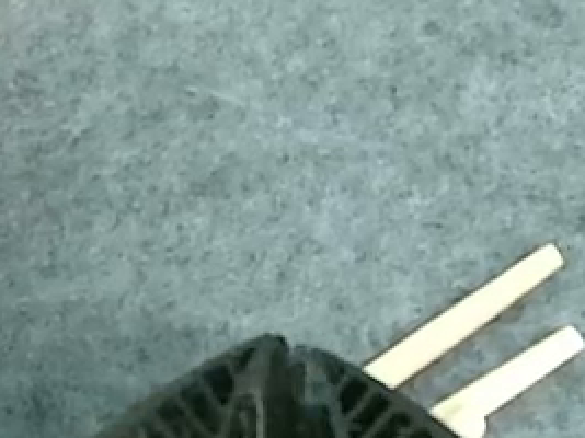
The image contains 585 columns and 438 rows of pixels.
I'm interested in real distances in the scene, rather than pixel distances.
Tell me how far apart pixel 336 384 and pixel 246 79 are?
94 millimetres

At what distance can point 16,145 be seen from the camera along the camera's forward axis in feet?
0.655

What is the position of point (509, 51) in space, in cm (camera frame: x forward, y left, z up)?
(18.9, -4.2, 3.3)

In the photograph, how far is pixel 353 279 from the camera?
17.6 centimetres

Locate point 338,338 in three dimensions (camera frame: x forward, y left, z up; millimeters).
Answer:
(173, -8, -21)

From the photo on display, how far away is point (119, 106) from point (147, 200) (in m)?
0.023

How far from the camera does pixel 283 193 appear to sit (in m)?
0.185

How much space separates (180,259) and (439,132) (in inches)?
2.12

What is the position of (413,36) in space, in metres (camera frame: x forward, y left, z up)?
(0.194, -0.024, 0.036)

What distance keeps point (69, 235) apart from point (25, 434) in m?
0.037

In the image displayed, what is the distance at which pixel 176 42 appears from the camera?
0.203 meters

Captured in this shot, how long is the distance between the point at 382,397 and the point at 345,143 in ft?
0.269

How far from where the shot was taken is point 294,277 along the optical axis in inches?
7.02

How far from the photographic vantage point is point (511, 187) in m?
0.178

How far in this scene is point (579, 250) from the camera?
0.171m

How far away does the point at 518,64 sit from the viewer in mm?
187

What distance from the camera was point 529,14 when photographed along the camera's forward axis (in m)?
0.191
